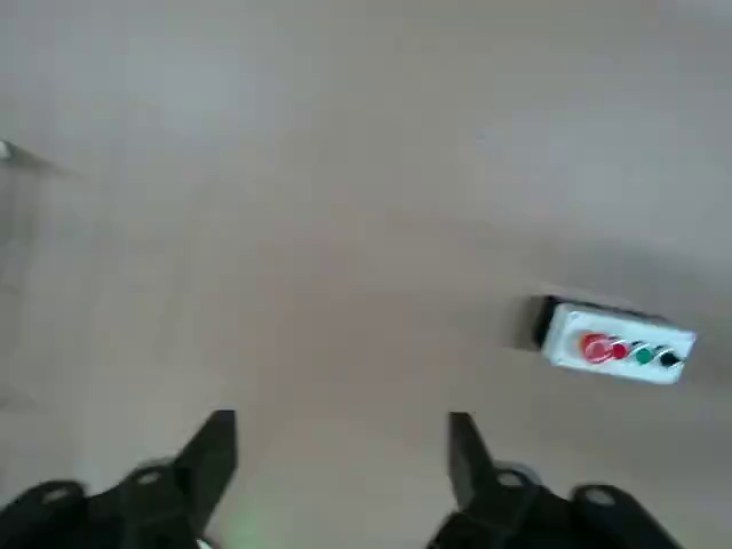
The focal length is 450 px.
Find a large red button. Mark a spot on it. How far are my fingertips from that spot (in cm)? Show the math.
Where the fingertips would meet: at (344, 424), depth ≈ 15.6 cm
Large red button: at (596, 345), depth ≈ 52.1 cm
Ahead = object depth - fingertip depth = 52.1 - 15.6 = 36.5 cm
Right of the fingertips ≈ 27.8 cm
Down from the fingertips ≈ 2.6 cm
Total distance = √(ahead² + right² + down²) = √(36.5² + 27.8² + 2.6²) = 46.0 cm
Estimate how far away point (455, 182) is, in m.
0.538
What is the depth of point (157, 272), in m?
0.549
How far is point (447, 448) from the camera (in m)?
0.643
